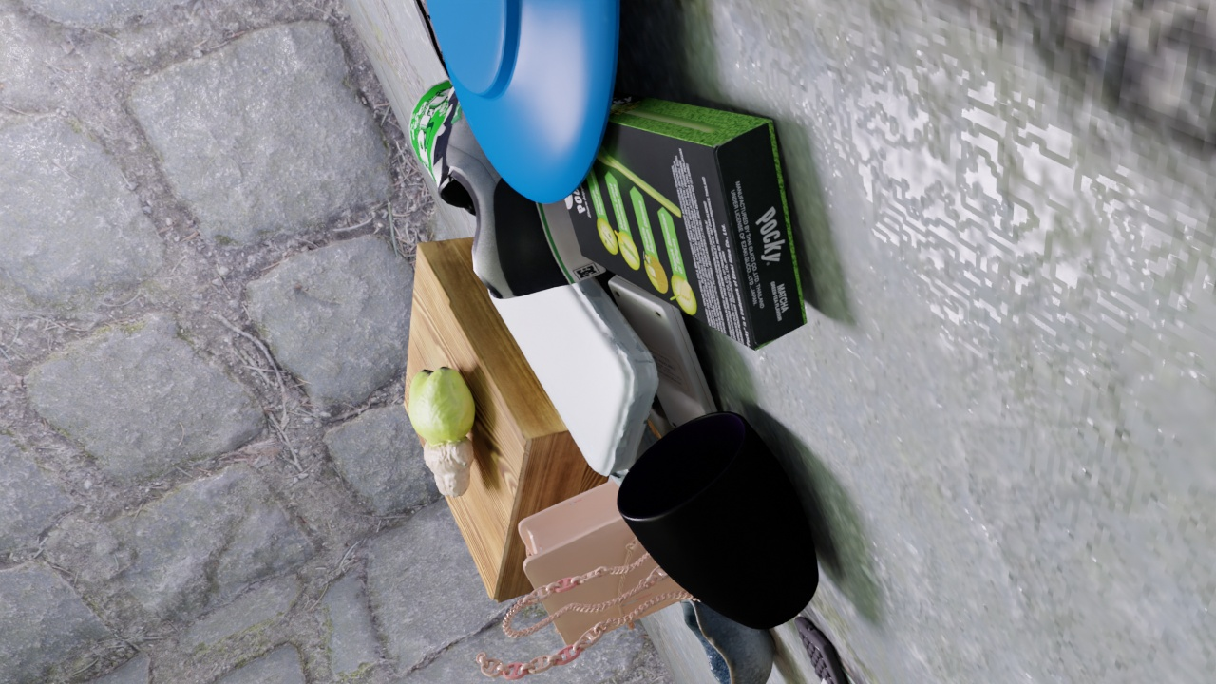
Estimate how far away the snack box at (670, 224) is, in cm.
36.8
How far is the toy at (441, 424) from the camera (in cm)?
76.2
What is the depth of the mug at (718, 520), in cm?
48.6
